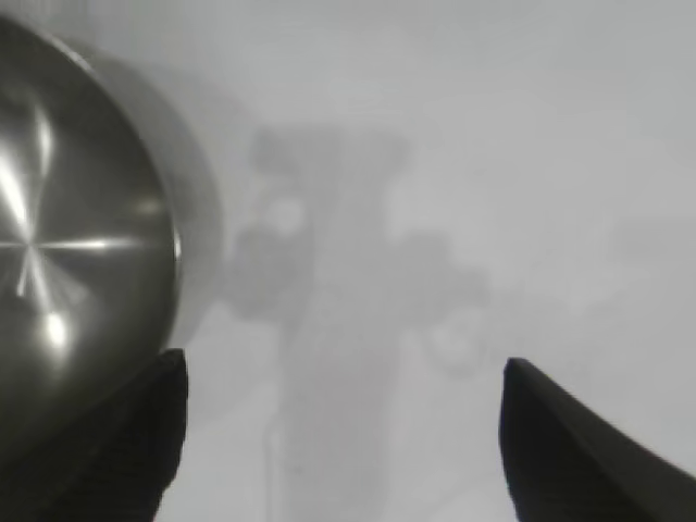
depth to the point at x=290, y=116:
0.472 metres
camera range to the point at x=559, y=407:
0.099 metres
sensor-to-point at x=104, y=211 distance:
0.428 metres
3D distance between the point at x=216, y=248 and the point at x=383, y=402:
0.184 metres
